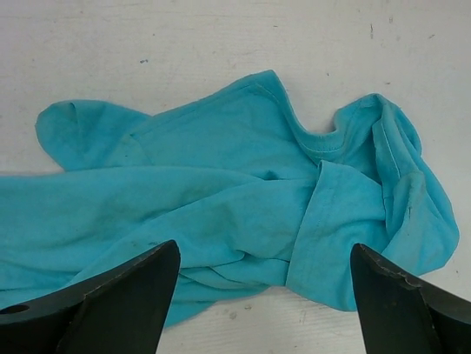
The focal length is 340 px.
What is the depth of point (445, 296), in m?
0.091
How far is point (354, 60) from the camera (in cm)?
33.6
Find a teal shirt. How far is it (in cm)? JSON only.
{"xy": [265, 202], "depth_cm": 27.5}
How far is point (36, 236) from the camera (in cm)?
27.8
